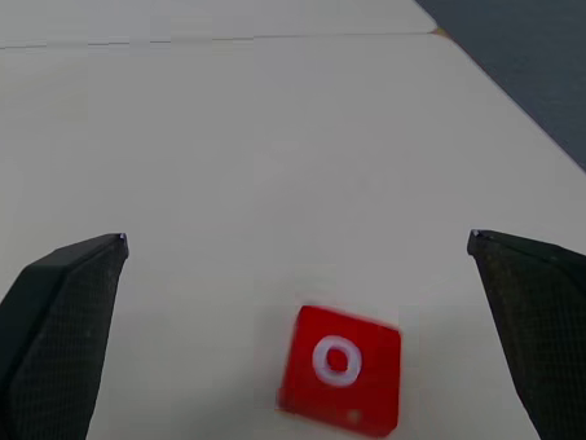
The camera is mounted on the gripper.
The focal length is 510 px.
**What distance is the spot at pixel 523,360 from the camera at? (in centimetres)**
8.8 centimetres

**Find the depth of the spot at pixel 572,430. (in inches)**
3.0 inches

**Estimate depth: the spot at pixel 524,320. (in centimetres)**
8.8 centimetres

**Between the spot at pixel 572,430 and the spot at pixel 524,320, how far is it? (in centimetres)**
1.8 centimetres

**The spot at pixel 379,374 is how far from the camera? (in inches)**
5.4 inches

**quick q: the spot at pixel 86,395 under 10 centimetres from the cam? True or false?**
true

